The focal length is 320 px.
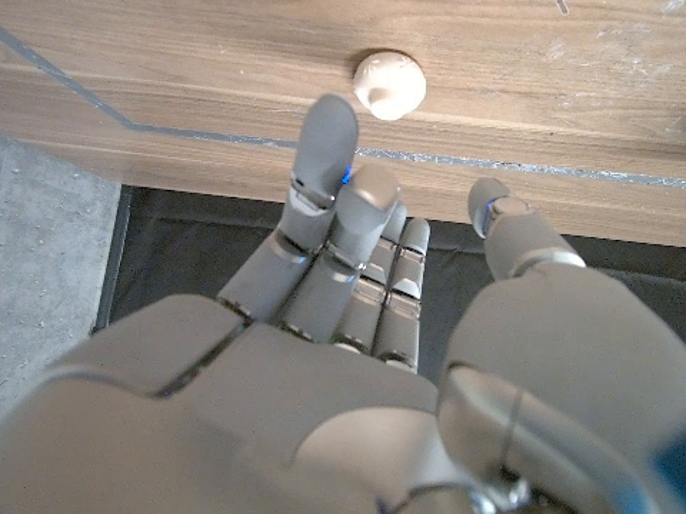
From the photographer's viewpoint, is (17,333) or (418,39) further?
(17,333)

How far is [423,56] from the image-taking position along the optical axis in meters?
0.209

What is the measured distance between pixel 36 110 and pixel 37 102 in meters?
0.029

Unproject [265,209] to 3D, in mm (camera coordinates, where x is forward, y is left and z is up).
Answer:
(623, 143, 82)

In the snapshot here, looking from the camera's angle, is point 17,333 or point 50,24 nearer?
point 50,24

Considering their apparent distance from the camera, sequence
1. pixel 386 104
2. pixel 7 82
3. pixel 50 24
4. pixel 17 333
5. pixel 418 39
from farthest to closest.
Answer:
1. pixel 17 333
2. pixel 7 82
3. pixel 50 24
4. pixel 386 104
5. pixel 418 39

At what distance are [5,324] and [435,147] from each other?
0.633 metres

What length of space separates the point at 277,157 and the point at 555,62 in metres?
0.305

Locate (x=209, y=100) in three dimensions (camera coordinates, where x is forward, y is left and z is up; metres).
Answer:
(0.308, 0.118, 0.130)

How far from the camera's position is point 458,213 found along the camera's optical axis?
0.526 m

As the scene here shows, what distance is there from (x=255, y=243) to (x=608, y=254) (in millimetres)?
660

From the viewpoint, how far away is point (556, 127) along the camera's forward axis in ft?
0.843

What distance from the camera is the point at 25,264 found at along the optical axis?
20.79 inches

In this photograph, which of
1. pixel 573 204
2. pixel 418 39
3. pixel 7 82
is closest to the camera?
pixel 418 39

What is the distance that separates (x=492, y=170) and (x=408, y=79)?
19.0cm

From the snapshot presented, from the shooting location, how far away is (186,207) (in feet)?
2.116

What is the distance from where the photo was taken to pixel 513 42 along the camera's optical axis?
185 mm

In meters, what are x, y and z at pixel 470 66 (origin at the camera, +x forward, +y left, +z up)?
(0.210, -0.086, 0.118)

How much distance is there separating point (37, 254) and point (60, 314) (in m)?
0.103

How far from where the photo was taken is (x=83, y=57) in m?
0.279

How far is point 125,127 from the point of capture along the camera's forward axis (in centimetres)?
39.8

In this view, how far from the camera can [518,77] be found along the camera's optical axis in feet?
0.695

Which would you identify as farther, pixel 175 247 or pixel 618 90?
pixel 175 247
